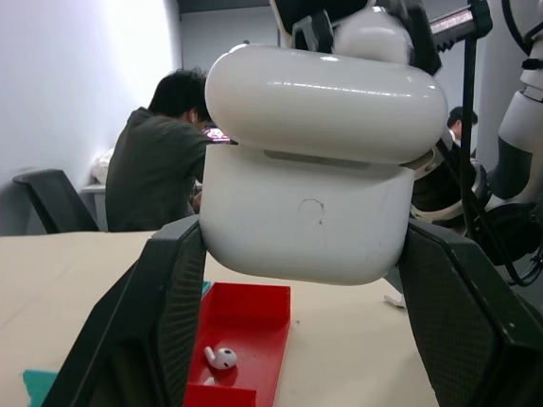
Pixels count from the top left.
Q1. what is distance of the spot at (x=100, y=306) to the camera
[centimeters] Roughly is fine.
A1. The depth is 7cm.

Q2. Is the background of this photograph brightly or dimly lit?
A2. Brightly lit

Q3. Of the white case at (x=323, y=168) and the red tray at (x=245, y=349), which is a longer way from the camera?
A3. Farther: the red tray

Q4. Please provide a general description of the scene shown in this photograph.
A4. A gripper with two dark jaws holds a glossy white case above a pale tabletop, on which a red tray sits. In the background, a person in a dark shirt is seated facing away from the camera, and another person is partly visible at the right. Robotic equipment and cables occupy the upper right of the view.

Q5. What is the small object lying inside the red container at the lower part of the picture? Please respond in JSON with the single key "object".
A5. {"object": "white wireless earbud"}

